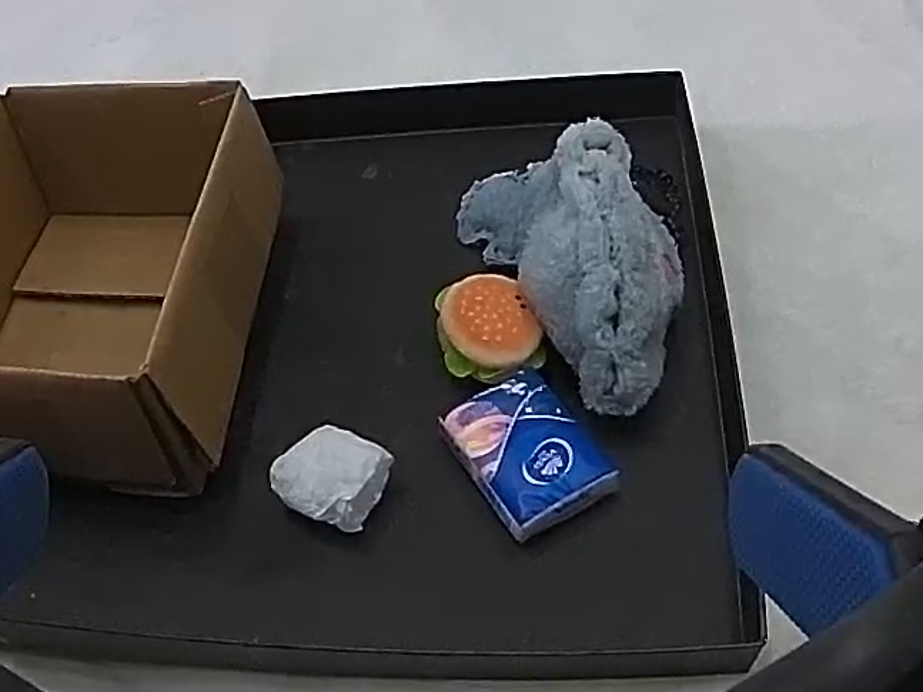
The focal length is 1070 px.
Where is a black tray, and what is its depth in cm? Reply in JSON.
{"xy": [636, 588], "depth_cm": 42.3}
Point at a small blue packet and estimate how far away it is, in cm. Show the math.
Position in the image: (517, 440)
Opposite edges: (478, 486), (577, 420)
Size in the image = √((577 − 478)² + (486 − 420)²) = 119 px
True size ≈ 5.3 cm
Distance from the camera = focal length × true size ÷ size in the image = 1070 × 5.3 ÷ 119 = 47.7 cm
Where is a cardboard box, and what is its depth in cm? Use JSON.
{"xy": [73, 291], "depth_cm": 58.6}
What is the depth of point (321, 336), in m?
0.554
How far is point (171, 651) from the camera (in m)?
0.416
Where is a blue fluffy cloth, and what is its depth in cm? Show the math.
Position in the image: (597, 260)
Opposite edges: (536, 312), (660, 218)
Size in the image = √((660 − 536)² + (312 − 218)²) = 156 px
True size ≈ 7.2 cm
Distance from the camera = focal length × true size ÷ size in the image = 1070 × 7.2 ÷ 156 = 49.4 cm
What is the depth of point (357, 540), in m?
0.462
